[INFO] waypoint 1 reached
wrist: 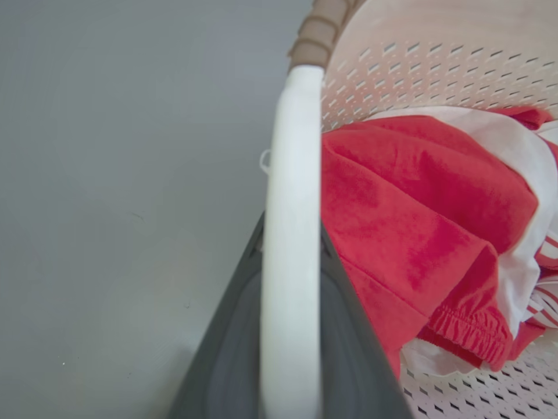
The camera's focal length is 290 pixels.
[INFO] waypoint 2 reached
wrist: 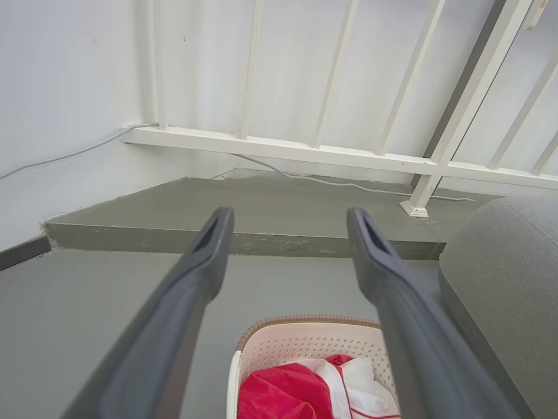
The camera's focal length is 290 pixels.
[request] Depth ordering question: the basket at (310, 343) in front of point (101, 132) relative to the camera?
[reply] yes
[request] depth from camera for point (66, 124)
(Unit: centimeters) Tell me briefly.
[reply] 53.5 cm.
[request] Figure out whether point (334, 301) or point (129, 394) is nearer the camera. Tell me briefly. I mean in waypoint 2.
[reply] That's point (129, 394).
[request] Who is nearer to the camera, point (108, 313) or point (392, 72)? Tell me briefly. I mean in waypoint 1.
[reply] That would be point (392, 72).
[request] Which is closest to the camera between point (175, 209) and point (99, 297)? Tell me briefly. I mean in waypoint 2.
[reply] Point (99, 297).
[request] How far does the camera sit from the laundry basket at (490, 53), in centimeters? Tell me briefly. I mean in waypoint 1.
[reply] 14.1 cm, roughly.
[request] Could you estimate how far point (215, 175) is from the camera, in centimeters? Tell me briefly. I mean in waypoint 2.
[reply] Roughly 94.5 cm.
